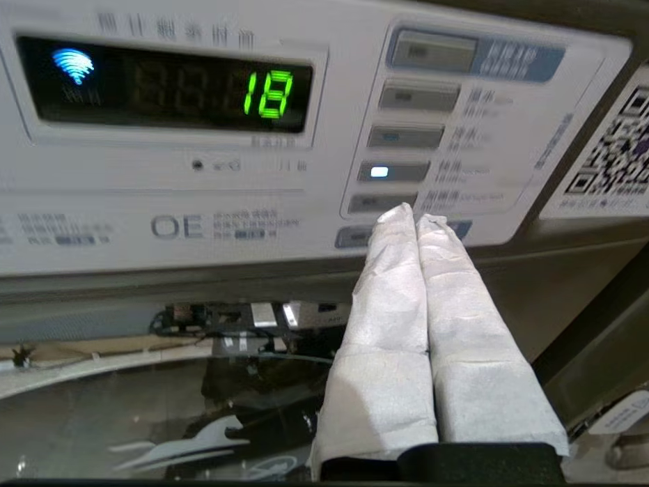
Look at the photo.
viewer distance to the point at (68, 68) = 5 in
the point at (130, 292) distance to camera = 7 in
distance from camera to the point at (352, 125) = 6 in
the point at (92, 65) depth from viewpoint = 5 in
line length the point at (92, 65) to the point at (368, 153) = 3 in
